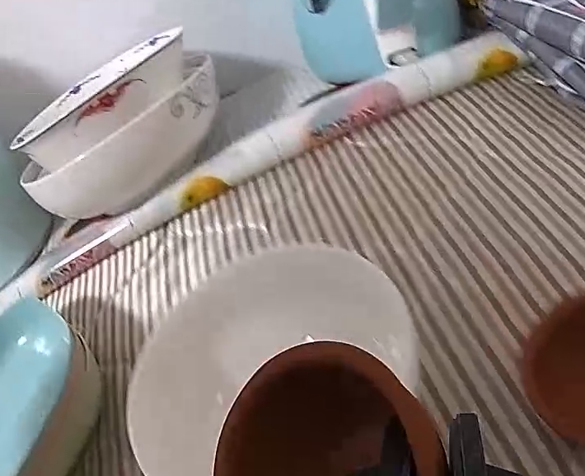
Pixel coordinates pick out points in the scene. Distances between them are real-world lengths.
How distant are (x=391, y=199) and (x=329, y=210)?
42 mm

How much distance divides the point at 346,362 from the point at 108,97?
0.303 m

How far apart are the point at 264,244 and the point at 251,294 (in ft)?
0.327

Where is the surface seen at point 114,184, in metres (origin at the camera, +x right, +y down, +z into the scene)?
(-0.137, -0.042, 0.370)

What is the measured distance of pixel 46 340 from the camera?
320 millimetres

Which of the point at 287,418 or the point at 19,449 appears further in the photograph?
the point at 19,449

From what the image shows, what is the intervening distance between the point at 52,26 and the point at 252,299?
1.336 ft

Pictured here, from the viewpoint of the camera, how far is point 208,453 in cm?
20.0

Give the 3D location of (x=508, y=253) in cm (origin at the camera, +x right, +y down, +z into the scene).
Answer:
(11.4, 0.7, 25.1)

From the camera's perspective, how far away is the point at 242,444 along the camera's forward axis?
0.409 feet

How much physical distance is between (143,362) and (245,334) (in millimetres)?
50

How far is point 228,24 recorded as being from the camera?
1.637ft

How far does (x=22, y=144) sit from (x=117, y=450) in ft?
0.777

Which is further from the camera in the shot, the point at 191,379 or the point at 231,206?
the point at 231,206

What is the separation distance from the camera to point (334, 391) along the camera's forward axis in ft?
0.413

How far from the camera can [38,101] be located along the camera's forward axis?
491 millimetres

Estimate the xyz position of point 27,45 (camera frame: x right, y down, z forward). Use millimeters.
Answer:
(-289, -202, 455)

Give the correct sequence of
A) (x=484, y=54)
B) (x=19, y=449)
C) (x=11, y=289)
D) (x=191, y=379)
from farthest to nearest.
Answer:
1. (x=11, y=289)
2. (x=484, y=54)
3. (x=19, y=449)
4. (x=191, y=379)

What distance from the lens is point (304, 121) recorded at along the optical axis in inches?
14.70

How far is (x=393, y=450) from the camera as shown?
95 millimetres

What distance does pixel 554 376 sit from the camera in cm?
17.7

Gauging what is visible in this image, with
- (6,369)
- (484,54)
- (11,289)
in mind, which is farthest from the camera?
(11,289)
